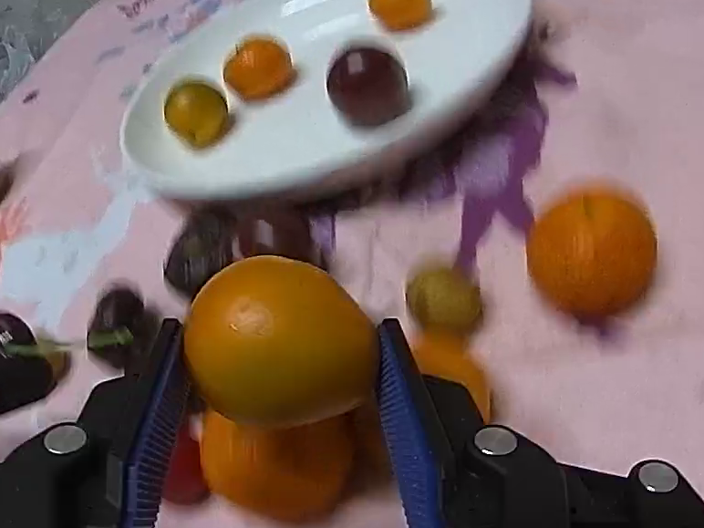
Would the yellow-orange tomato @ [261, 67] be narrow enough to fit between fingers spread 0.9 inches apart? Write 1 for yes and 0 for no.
0
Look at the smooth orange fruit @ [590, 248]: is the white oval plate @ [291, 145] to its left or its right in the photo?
left
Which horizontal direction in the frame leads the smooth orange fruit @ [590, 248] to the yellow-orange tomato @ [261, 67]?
left
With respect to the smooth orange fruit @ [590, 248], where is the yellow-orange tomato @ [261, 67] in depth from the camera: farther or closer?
farther
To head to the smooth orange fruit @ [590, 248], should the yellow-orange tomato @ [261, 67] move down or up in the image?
down
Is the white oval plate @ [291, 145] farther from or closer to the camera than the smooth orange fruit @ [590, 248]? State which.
farther
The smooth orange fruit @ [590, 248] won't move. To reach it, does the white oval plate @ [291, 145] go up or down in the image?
down
